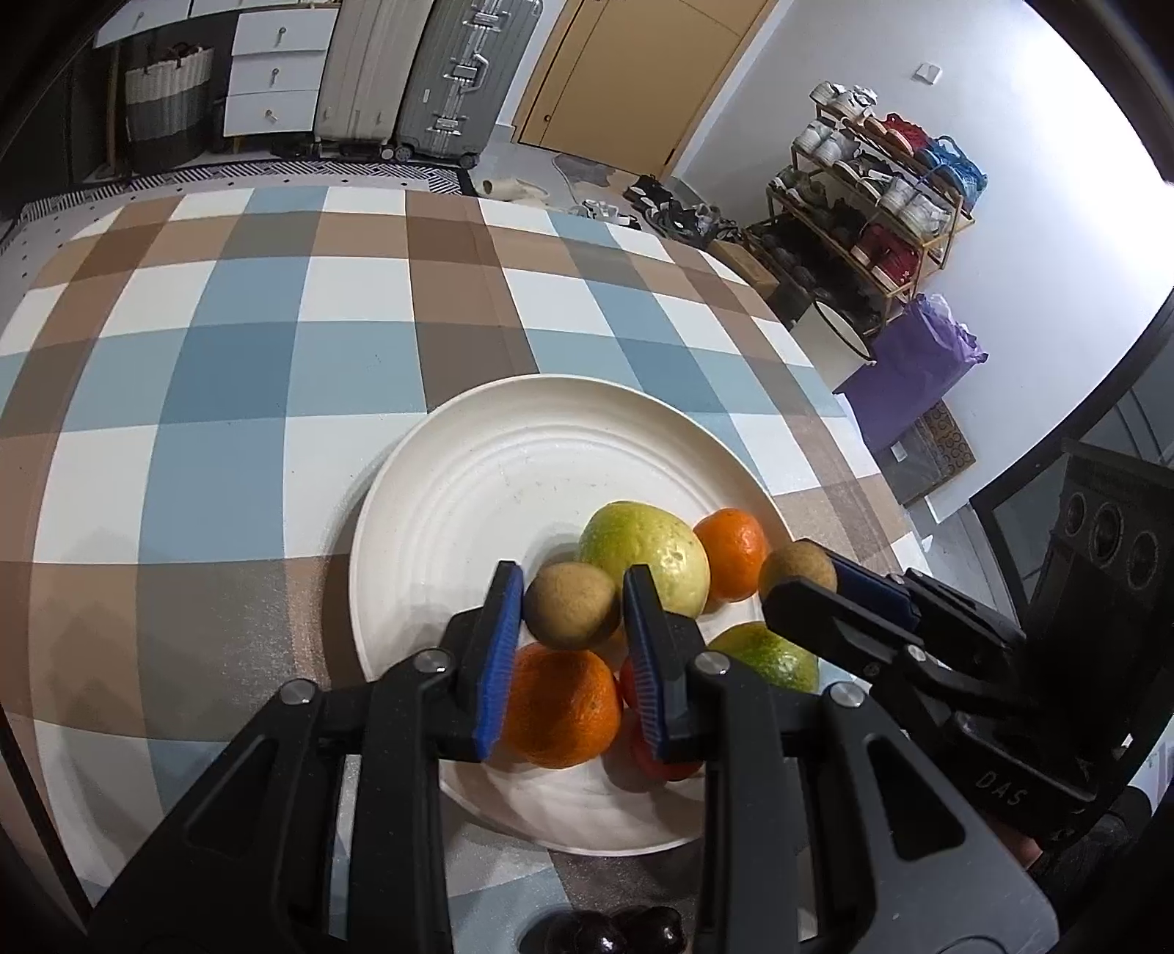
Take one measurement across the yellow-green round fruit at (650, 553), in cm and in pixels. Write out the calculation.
Physical span ≈ 4.6 cm
Edge pixels: (586, 525), (709, 579)
Apparent span = √((709 − 586)² + (579 − 525)²) = 134 px
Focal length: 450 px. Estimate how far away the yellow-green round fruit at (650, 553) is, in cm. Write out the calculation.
Distance from the camera = focal length × physical span / apparent span = 450 × 4.6 / 134 = 15.4 cm
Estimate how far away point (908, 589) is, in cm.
13.3
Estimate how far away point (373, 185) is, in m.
1.100
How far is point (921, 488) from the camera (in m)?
1.146
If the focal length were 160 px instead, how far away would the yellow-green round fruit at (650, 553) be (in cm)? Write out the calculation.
Distance from the camera = focal length × physical span / apparent span = 160 × 4.6 / 134 = 5.5 cm
